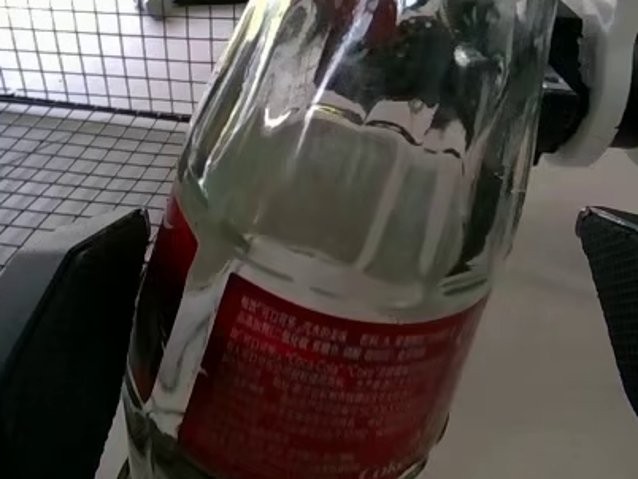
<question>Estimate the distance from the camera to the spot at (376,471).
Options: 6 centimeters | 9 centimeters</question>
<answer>9 centimeters</answer>
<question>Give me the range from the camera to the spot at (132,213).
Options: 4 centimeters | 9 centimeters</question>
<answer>9 centimeters</answer>
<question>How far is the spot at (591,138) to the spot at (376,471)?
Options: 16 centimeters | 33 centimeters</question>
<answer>16 centimeters</answer>
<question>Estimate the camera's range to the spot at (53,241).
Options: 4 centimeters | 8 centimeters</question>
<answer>8 centimeters</answer>
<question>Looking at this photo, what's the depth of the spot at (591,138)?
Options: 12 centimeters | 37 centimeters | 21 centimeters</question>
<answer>21 centimeters</answer>
